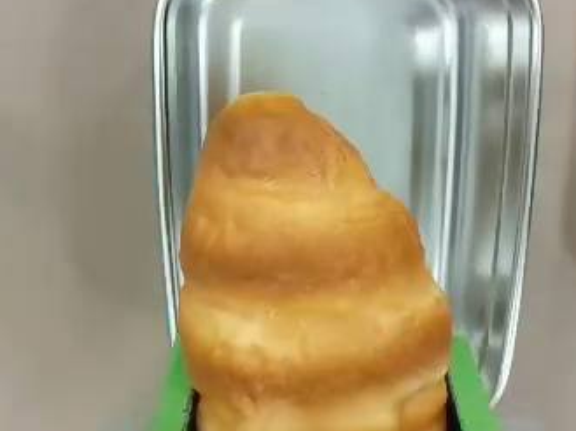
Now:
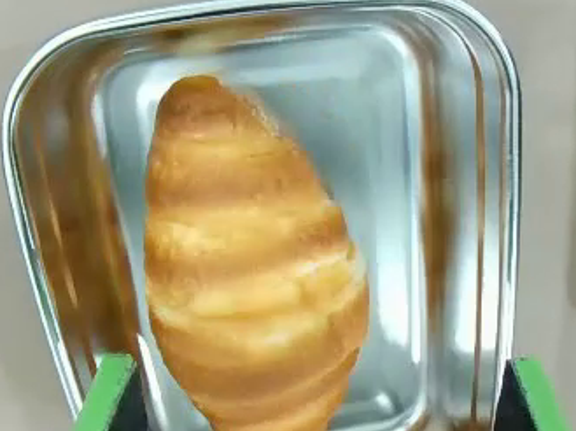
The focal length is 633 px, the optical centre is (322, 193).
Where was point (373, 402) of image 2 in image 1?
hidden
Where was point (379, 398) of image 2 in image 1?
hidden
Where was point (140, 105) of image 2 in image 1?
[230, 45]
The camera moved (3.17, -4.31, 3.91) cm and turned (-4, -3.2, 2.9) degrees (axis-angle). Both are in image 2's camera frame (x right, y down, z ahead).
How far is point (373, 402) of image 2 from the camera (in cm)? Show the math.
Same point in image 1: hidden, so can't triangulate
Depth ≈ 23.8 cm
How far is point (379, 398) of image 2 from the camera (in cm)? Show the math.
Same point in image 1: hidden, so can't triangulate
Depth ≈ 23.8 cm
